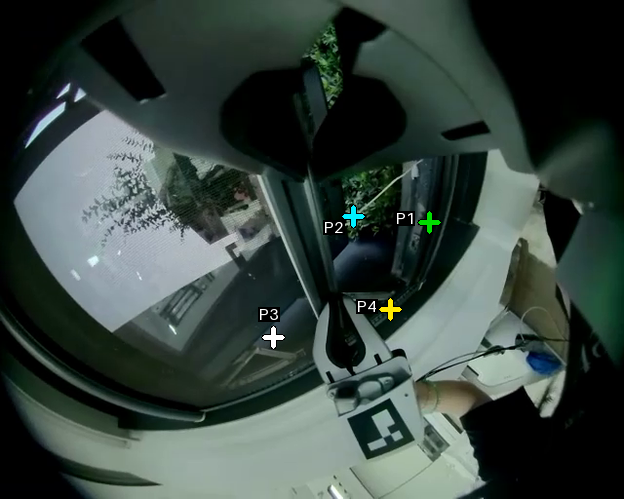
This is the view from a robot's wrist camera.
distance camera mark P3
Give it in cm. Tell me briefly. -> Mark P3 lies at roughly 39.4cm from the camera.
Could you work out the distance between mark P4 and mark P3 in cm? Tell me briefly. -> From mark P4 to mark P3 it is 34.6cm.
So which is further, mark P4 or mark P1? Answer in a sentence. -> Out of mark P4 and mark P1, the one further from the camera is mark P4.
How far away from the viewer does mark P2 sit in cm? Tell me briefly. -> From the lens, mark P2 is about 70.4cm away.
